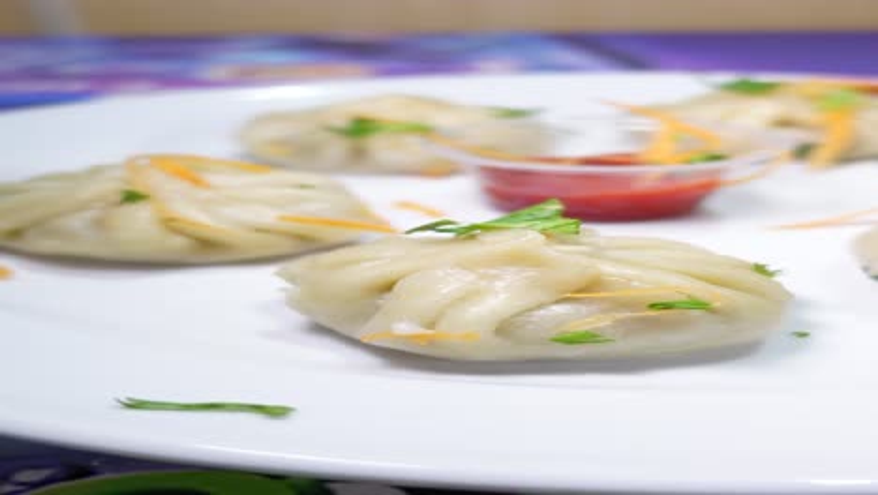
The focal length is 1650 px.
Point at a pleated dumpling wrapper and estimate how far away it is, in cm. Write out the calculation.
Pixel: (535, 291)
Edges: (280, 272), (787, 299)
Size in pixels = sqrt((787 - 280)**2 + (299 - 272)**2) = 508 px
Actual size ~ 7.1 cm
Distance = focal length * actual size / size in pixels = 1650 * 7.1 / 508 = 23.1 cm
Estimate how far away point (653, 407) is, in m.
0.202
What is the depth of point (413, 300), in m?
0.229
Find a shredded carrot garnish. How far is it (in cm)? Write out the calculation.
Pixel: (340, 224)
Edges: (278, 218), (396, 231)
Size in pixels = sqrt((396 - 278)**2 + (231 - 218)**2) = 119 px
Actual size ~ 1.9 cm
Distance = focal length * actual size / size in pixels = 1650 * 1.9 / 119 = 26.3 cm
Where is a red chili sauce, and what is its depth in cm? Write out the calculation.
Pixel: (601, 188)
Edges: (483, 184), (713, 190)
Size in pixels = sqrt((713 - 483)**2 + (190 - 184)**2) = 230 px
Actual size ~ 4.1 cm
Distance = focal length * actual size / size in pixels = 1650 * 4.1 / 230 = 29.4 cm
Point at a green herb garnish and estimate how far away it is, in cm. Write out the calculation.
Pixel: (207, 407)
Edges: (117, 400), (293, 409)
Size in pixels = sqrt((293 - 117)**2 + (409 - 400)**2) = 176 px
Actual size ~ 2.1 cm
Distance = focal length * actual size / size in pixels = 1650 * 2.1 / 176 = 19.7 cm
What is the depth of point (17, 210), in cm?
27.6
